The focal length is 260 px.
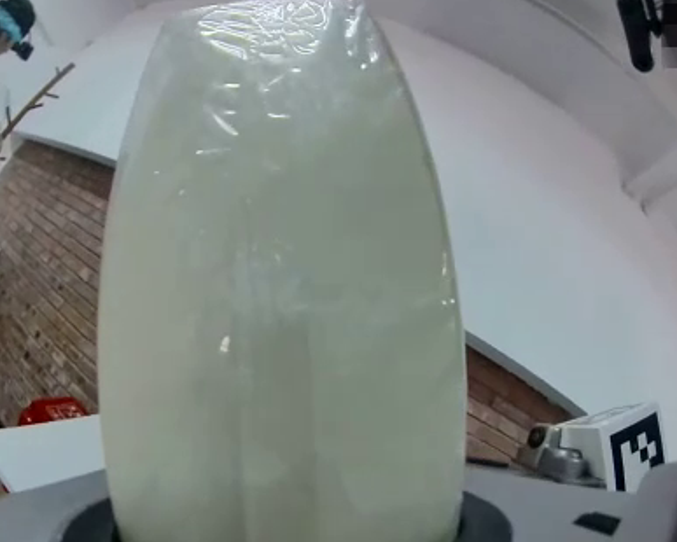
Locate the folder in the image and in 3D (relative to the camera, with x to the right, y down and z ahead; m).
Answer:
(279, 313), at (-0.013, 0.010, 0.058)

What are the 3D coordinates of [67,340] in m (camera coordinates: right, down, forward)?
(-1.052, 0.228, 0.678)

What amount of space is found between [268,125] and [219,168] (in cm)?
2.0

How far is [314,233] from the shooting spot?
65 millimetres

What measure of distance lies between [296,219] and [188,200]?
0.029 metres

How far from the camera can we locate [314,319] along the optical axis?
0.060 m

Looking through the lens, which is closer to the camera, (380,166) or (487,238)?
(380,166)

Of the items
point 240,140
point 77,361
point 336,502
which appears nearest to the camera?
point 336,502

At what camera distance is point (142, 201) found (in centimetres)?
6.0

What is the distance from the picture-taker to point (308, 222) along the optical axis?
0.066 meters

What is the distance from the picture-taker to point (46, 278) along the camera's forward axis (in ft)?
2.461

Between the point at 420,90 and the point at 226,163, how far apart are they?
1.365m

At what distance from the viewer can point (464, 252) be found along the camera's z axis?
0.823m

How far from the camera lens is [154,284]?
54mm

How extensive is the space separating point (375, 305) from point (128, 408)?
2.59 inches

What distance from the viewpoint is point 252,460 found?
4.7cm

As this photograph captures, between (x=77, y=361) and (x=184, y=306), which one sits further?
(x=77, y=361)

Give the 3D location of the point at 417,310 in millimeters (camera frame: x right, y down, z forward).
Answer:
(19, 9, 63)
